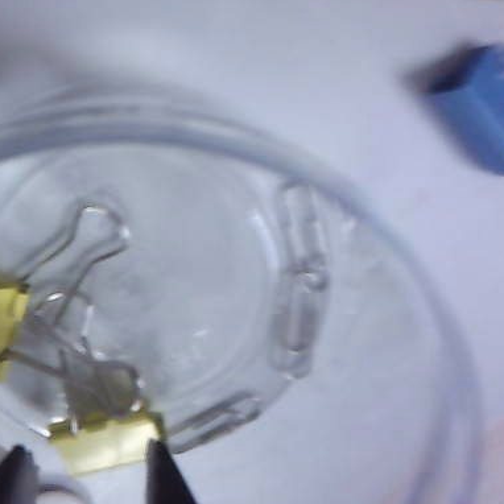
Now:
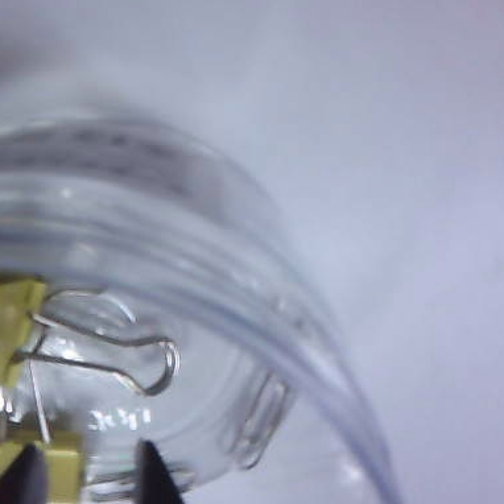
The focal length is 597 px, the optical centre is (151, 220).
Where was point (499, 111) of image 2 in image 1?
[371, 70]
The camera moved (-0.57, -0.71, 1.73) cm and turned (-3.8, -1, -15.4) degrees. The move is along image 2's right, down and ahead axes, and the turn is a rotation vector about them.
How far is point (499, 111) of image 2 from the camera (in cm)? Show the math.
Match in image 1: (371, 70)
Lens distortion: small
With the camera's turn undone = (371, 70) rotated by (3.8, 1, 15.4) degrees = (425, 94)
Shift in x = 425 − 499 = -74 px
Pixels from centre = 425 − 151 = 274 px
Depth = (focal length × move right − pixels from centre × move ahead) / shift = (597 × (-0.57) − 274 × 1.73) / (-74) = (-340.29 − 474.02) / (-74) = -814.31 / (-74) = 11.0 cm
